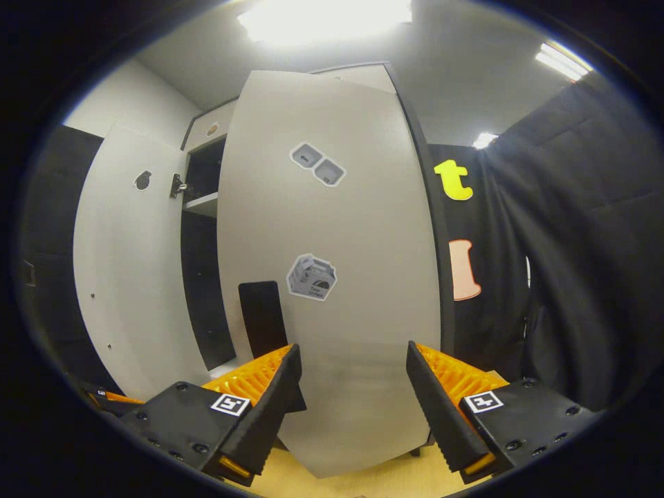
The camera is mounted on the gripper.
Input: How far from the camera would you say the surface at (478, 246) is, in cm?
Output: 89.2 centimetres
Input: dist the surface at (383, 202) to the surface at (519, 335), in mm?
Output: 1037 millimetres
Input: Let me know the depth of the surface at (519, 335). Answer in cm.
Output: 66.4 centimetres
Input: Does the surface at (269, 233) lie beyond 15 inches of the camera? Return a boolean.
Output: False
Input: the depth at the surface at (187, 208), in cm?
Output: 42.3 centimetres
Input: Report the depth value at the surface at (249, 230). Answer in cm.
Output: 23.9 centimetres
